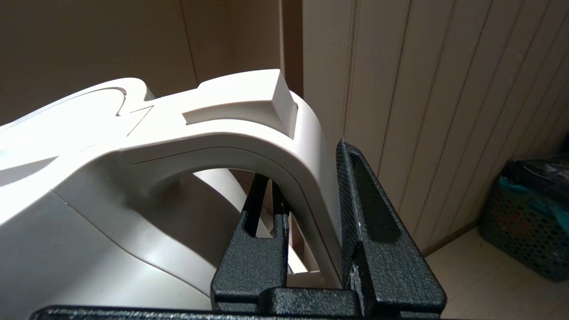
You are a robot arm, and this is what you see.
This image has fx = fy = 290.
In three-dimensional space, how far apart are the spot at pixel <447, 166> and the spot at pixel <523, 188>, in centimetres?
It's about 34.6 cm.
whether the spot at pixel <447, 166> is farther from the viewer than the spot at pixel <479, 25>
Yep
How much distance separates the camera from the spot at pixel <467, 72>, in centimetres?
It's roughly 63.2 cm from the lens.
Checking: how far is the spot at pixel <25, 95> from my camera right now, in centimetres?
It's roughly 30.5 cm from the lens.
how much behind the spot at pixel <158, 14> is the spot at pixel <523, 188>
Report lengths in centimetres.
Roughly 63.7 cm.
distance from camera to the spot at pixel <506, 69>, in centimetres?
I'd estimate 69.1 cm.
